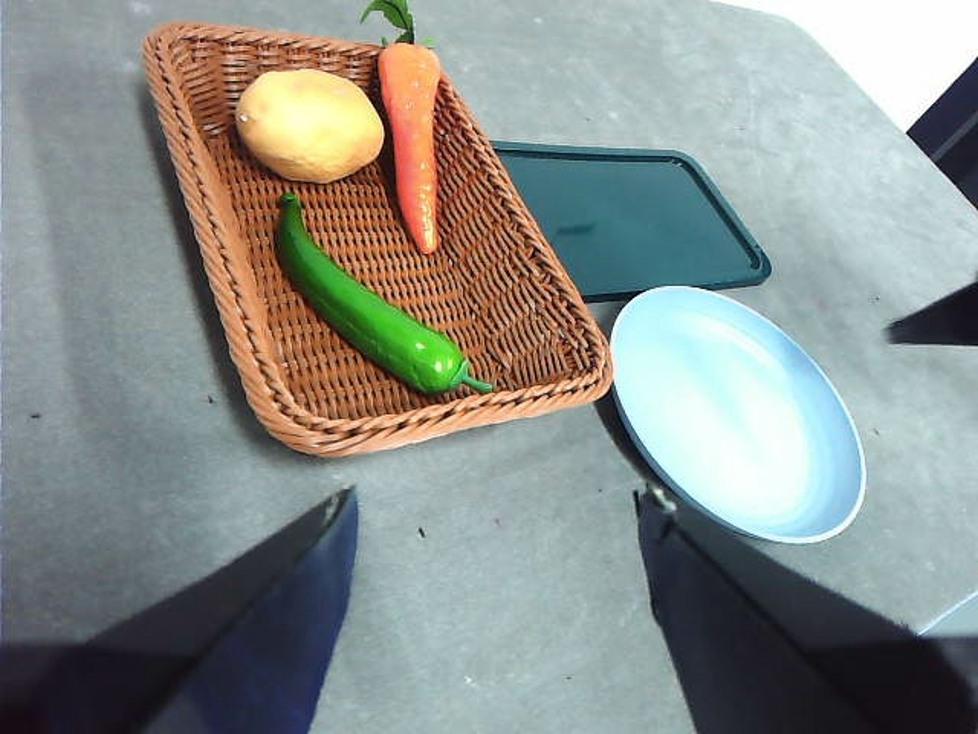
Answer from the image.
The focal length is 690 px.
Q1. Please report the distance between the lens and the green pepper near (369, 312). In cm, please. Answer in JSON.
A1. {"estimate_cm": 36}

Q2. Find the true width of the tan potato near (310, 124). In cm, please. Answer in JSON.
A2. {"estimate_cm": 8}

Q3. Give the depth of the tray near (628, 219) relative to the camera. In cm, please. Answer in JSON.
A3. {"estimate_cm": 58}

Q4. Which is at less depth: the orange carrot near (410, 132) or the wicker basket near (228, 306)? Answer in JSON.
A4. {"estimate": "wicker basket"}

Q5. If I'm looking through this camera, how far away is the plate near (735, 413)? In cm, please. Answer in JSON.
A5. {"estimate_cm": 49}

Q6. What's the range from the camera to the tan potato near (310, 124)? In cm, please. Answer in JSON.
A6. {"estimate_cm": 39}

